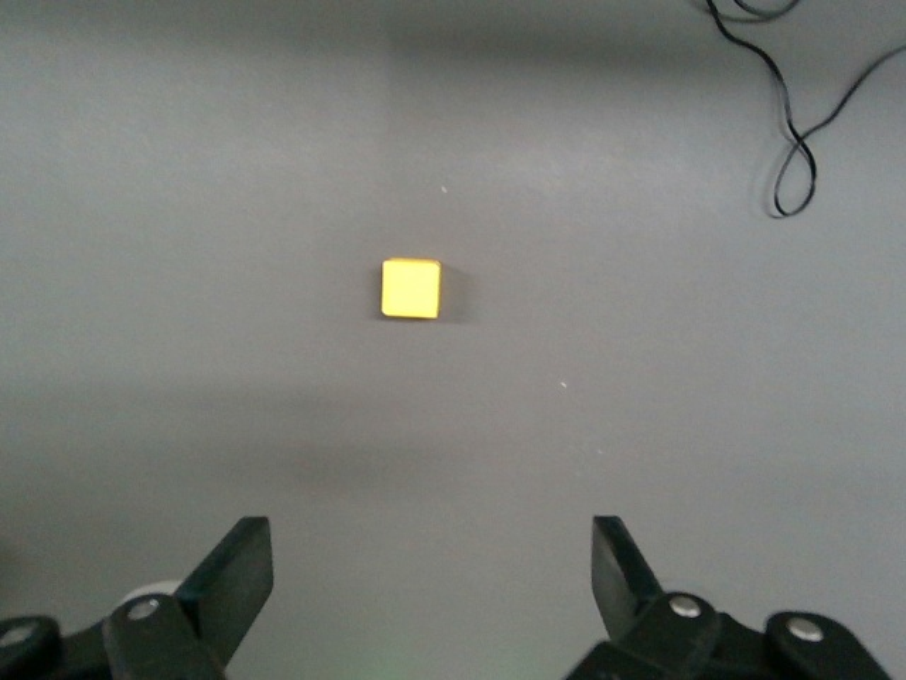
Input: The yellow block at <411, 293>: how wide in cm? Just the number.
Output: 5
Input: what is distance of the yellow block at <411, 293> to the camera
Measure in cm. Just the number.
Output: 51
